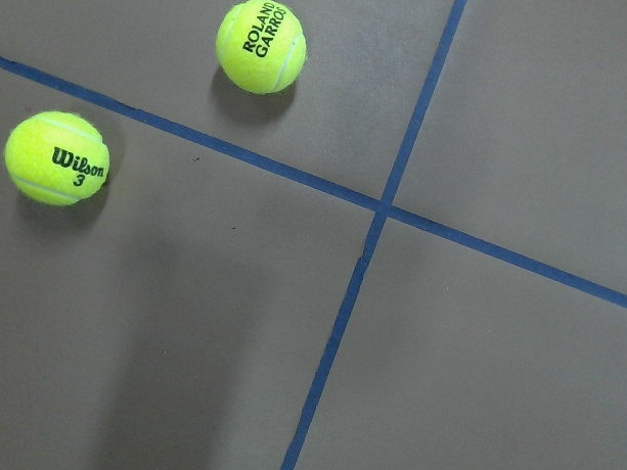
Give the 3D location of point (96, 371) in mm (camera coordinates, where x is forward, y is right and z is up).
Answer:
(372, -171, -108)

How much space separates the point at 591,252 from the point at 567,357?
9.0 centimetres

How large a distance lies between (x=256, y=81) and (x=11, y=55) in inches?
8.42

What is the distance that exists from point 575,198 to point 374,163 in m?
0.173

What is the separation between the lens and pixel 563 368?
388 mm

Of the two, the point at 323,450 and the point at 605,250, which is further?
the point at 605,250

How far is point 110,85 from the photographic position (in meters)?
0.392

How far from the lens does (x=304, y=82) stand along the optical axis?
0.399m

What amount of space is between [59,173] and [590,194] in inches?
16.46

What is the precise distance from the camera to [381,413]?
37.9 cm

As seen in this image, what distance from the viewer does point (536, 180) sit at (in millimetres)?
401

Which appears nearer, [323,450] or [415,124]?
[323,450]

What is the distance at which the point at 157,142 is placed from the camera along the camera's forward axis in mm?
390

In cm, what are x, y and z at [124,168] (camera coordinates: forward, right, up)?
(38.6, -15.5, 5.5)

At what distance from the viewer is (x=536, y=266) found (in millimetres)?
394

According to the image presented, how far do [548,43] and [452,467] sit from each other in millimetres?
368

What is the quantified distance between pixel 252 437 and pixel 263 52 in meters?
0.293

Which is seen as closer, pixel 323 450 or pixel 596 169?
pixel 323 450

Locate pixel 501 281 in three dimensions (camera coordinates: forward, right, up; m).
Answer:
(0.392, 0.156, -0.039)

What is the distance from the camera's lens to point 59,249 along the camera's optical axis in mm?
379

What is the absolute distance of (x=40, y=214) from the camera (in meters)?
0.380
